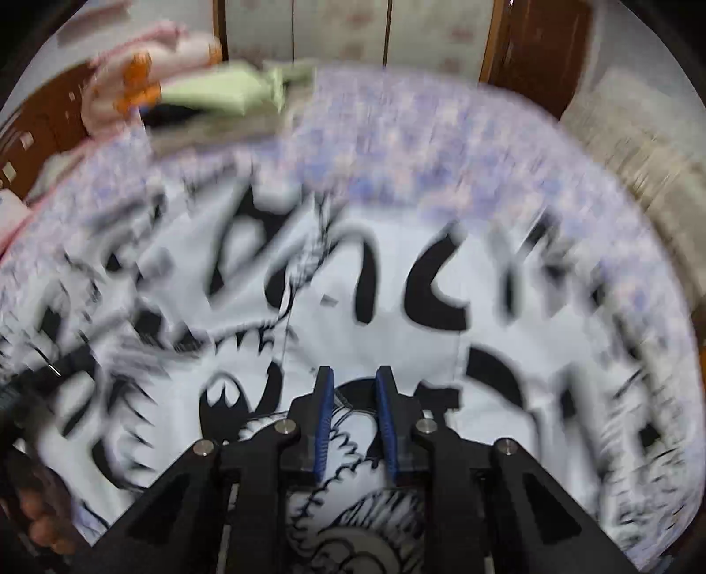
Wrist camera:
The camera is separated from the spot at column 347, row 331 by 11.7 cm.
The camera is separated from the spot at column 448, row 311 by 11.2 cm.
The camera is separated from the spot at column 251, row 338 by 11.7 cm.
